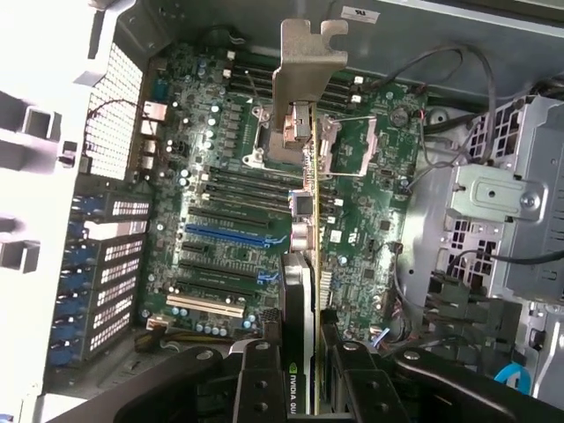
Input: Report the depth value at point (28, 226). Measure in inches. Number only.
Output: 16.0
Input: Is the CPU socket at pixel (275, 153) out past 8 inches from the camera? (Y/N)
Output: Y
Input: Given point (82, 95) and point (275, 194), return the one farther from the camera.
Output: point (275, 194)
